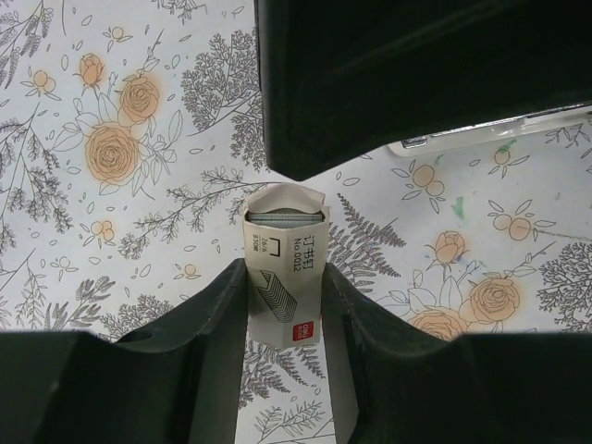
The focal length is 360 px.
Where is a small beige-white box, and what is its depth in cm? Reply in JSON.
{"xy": [284, 258], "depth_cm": 12.2}
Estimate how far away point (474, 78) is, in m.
0.064
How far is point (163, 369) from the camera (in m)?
0.047
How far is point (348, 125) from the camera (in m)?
0.075
